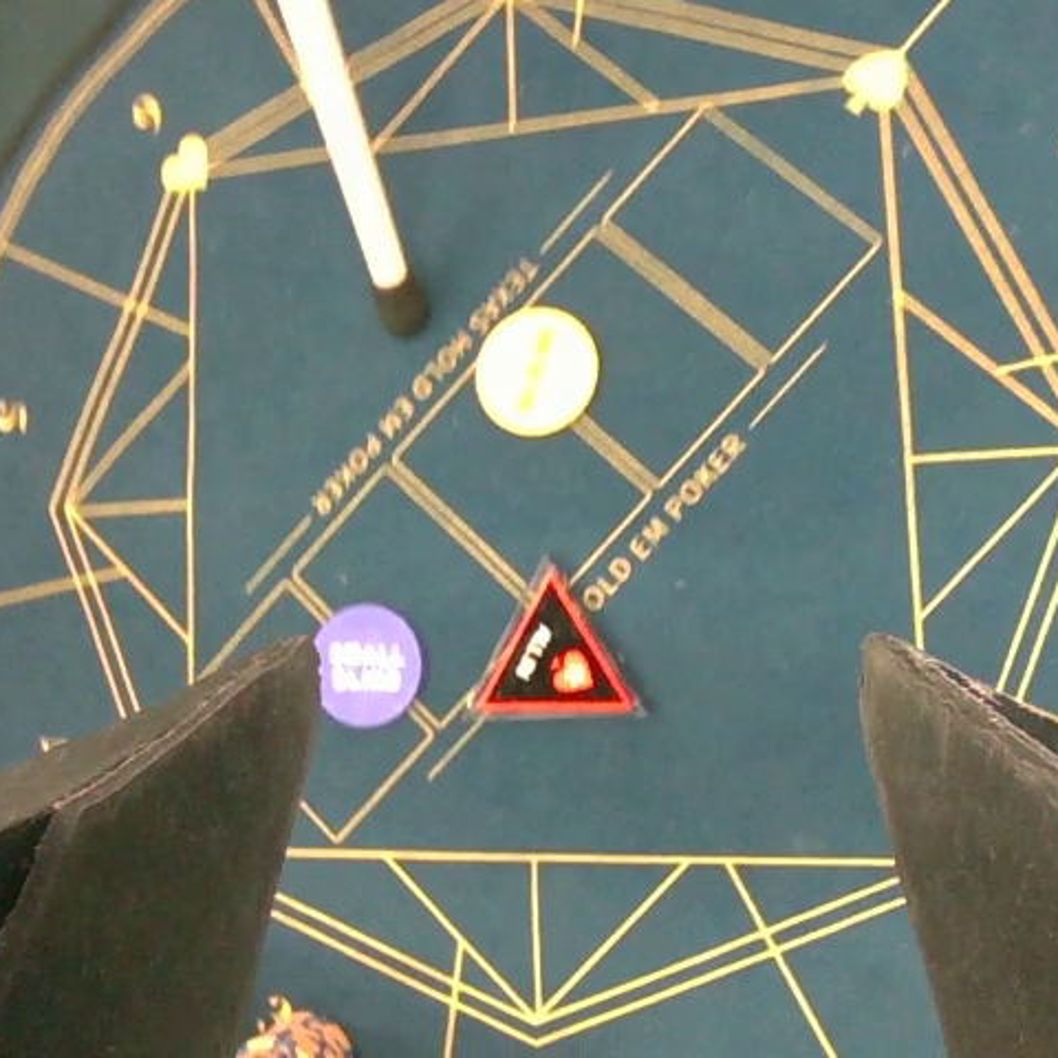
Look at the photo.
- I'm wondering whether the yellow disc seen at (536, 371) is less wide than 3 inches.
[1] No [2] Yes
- 2
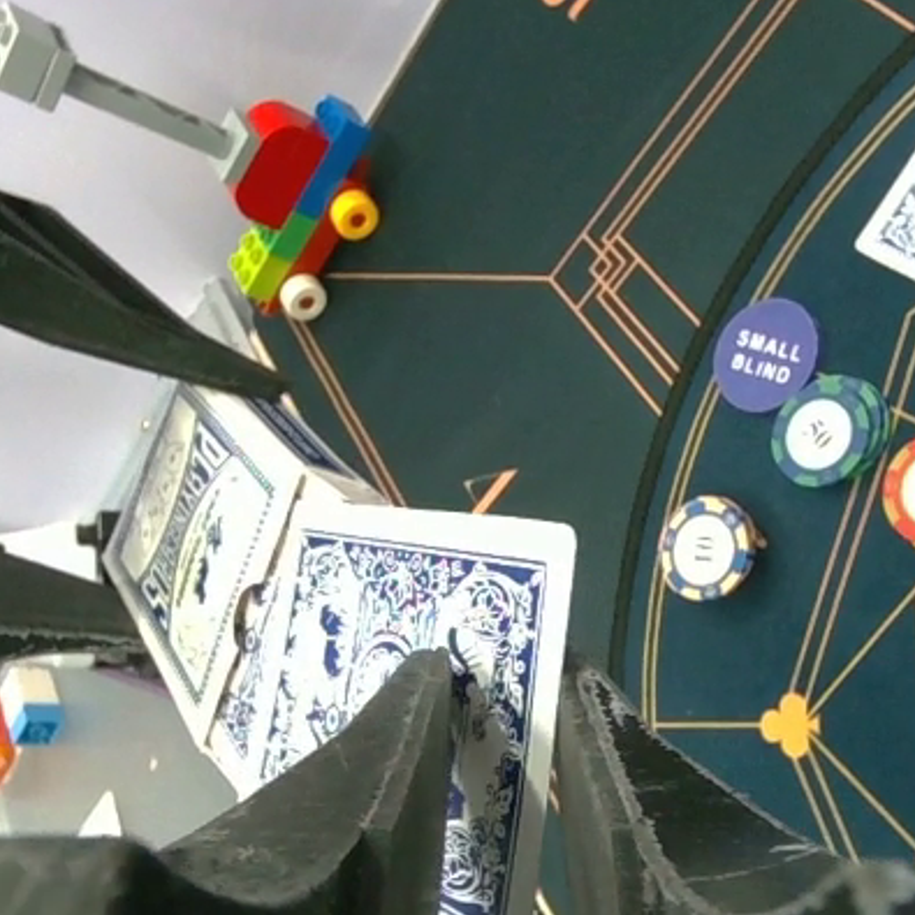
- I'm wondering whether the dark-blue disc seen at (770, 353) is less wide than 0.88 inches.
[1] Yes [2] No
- 2
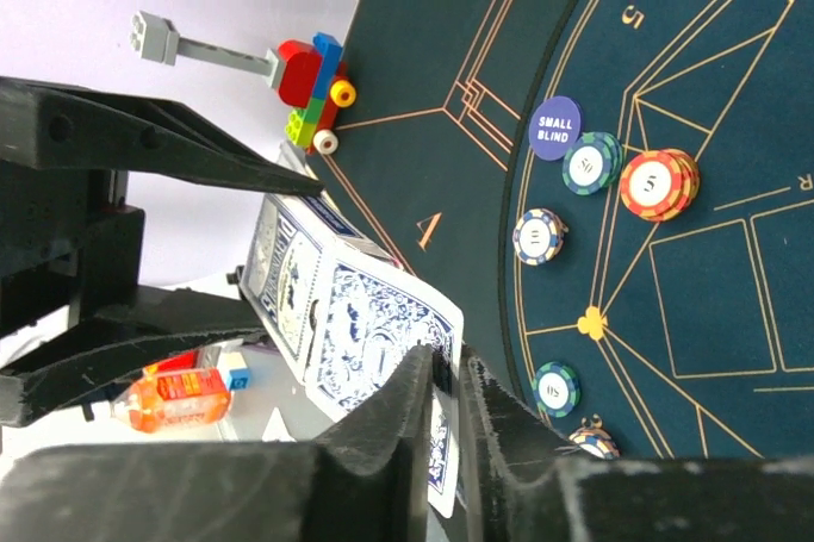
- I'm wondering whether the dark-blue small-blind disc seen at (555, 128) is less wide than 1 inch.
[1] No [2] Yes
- 1
